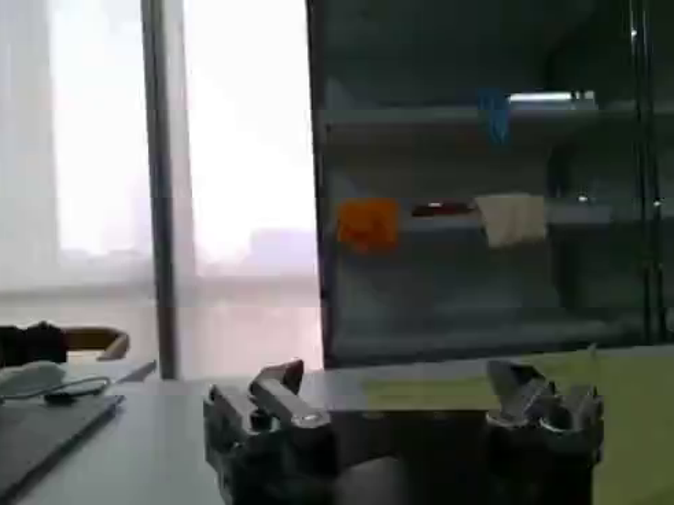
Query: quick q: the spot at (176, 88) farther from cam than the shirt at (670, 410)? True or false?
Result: true
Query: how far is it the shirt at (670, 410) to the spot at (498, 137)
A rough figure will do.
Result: roughly 102 centimeters
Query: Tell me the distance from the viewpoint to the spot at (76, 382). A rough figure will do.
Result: roughly 83 centimeters
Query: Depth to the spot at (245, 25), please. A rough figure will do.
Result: roughly 194 centimeters
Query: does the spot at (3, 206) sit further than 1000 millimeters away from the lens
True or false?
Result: true
